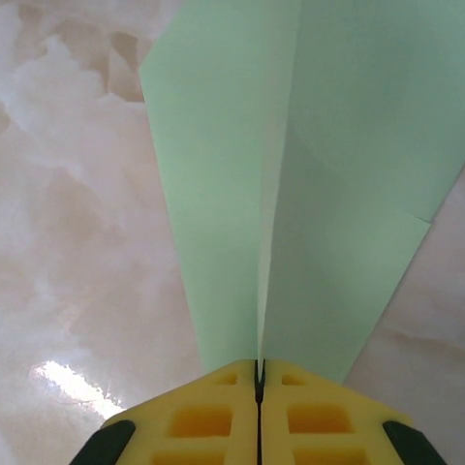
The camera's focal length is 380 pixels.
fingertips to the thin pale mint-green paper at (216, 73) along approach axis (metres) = 0.058
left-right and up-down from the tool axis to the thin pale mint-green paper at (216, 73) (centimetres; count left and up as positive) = (1.3, 6.7)
